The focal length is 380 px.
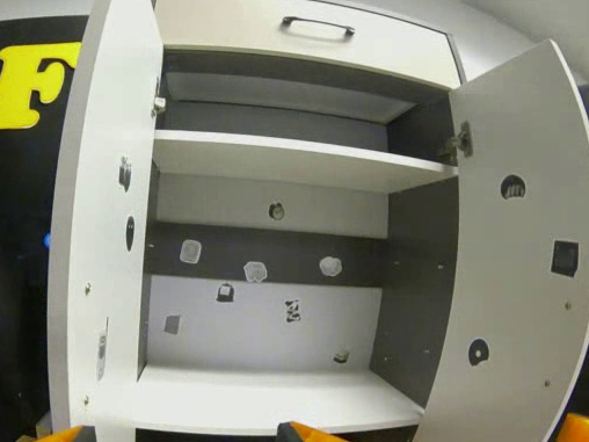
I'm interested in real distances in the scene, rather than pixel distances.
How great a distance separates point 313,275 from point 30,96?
2.534 ft

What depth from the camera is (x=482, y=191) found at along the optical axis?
19.13 inches

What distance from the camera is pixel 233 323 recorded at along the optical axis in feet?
2.287

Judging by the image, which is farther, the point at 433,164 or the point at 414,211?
the point at 414,211

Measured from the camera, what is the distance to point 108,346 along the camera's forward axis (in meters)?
0.279

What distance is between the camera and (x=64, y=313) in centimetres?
18.4

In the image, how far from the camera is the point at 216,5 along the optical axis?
0.473 meters

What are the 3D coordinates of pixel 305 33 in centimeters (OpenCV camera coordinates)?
(3.8, -31.8, 49.7)

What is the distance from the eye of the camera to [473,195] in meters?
0.508

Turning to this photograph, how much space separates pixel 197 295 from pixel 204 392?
22.1 cm

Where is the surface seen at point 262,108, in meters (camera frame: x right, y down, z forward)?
(-0.054, -0.261, 0.730)

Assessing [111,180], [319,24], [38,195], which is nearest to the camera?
[111,180]

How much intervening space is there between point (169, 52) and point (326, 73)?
0.239 metres

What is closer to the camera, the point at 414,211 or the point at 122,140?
the point at 122,140

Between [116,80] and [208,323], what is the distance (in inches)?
22.05

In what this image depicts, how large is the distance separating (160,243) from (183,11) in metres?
0.481

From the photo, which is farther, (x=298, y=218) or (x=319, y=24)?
(x=298, y=218)

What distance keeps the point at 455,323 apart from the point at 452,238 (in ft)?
0.484

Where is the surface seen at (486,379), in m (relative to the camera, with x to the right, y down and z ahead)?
(0.273, 0.218, 0.406)

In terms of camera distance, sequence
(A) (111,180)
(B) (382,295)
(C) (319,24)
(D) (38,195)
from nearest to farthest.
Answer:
1. (A) (111,180)
2. (C) (319,24)
3. (D) (38,195)
4. (B) (382,295)

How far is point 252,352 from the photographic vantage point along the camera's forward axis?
2.297 ft

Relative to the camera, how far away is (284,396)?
573 mm

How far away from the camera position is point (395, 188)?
0.727 metres
